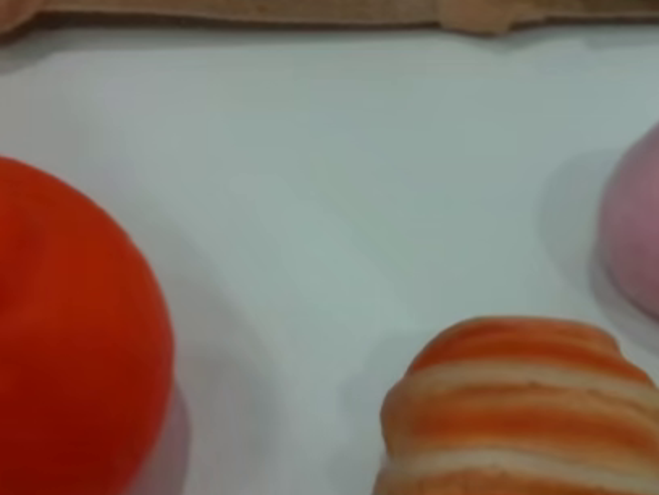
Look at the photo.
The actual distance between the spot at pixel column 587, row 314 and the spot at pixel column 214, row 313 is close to 9.8 cm.
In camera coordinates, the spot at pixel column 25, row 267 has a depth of 17.2 cm.
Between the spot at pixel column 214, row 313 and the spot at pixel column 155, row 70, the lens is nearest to the spot at pixel column 214, row 313.
